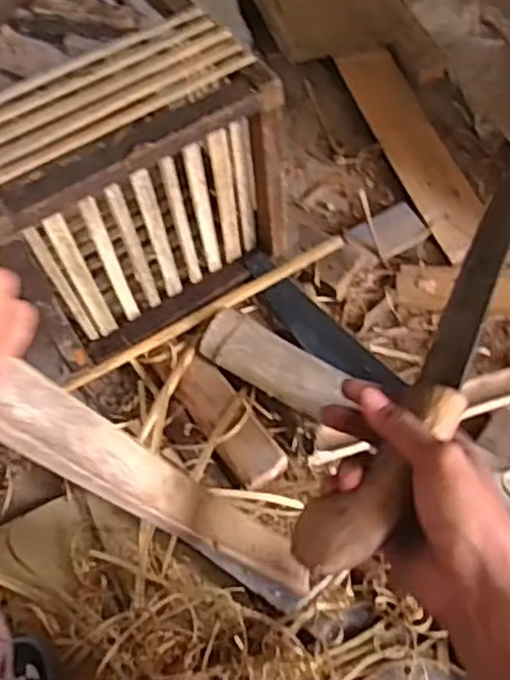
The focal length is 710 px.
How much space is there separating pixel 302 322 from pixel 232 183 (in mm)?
204

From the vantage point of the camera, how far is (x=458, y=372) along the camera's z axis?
17.95 inches

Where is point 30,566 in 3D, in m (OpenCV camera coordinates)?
(-0.234, 0.235, 0.776)

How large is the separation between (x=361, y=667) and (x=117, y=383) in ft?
1.37

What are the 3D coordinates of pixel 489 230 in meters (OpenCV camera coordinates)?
(0.174, -0.082, 0.514)

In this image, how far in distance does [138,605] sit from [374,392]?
448mm

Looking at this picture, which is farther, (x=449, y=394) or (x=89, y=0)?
(x=89, y=0)

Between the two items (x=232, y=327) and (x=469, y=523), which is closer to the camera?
(x=469, y=523)

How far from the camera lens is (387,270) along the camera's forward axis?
0.93 m

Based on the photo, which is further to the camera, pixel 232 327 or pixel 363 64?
pixel 363 64

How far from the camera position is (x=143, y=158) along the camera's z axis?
61.5 centimetres

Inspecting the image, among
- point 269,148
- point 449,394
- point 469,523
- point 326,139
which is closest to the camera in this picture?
point 469,523

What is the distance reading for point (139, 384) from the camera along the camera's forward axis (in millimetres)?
869

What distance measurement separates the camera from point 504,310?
926mm

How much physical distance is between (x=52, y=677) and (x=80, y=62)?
597 mm

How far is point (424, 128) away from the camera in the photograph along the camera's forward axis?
1016 mm

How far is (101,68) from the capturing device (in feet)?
2.22

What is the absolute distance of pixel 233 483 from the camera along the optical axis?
0.80 m

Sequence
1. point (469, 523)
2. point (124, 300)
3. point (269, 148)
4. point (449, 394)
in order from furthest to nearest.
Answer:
point (124, 300)
point (269, 148)
point (449, 394)
point (469, 523)

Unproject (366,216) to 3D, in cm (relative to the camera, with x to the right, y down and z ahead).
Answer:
(15.1, -16.8, 94.2)

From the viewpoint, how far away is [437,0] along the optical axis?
1.07 m

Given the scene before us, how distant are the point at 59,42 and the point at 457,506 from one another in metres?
1.00

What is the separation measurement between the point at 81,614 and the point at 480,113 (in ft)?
2.78
